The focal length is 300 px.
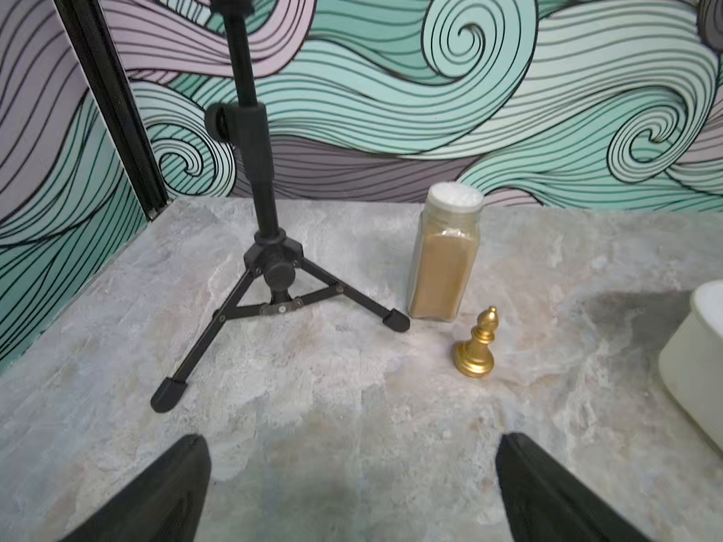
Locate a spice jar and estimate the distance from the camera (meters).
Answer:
(443, 263), 0.239 meters

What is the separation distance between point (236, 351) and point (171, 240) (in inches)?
7.69

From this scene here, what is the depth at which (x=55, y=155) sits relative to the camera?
310 mm

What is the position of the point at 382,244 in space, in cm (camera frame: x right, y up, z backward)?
(2.5, 3.0, -37.1)

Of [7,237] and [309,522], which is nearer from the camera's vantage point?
[309,522]

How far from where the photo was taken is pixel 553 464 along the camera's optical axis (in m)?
0.08

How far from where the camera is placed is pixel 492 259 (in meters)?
0.35

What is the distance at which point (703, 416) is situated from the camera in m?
0.20

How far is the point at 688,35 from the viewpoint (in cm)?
38.0

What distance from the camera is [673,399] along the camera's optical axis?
0.23 metres

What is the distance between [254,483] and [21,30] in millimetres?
419

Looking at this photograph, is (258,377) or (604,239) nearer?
(258,377)

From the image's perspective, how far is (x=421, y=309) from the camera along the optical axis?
26.9 centimetres

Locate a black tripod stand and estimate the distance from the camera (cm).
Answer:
(272, 263), 25.2 cm

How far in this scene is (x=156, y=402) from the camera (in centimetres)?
20.2

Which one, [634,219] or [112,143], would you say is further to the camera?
[634,219]

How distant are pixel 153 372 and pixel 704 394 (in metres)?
0.39

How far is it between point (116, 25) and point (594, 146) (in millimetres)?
642

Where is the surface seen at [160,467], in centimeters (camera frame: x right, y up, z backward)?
(-5.2, -4.7, -7.6)
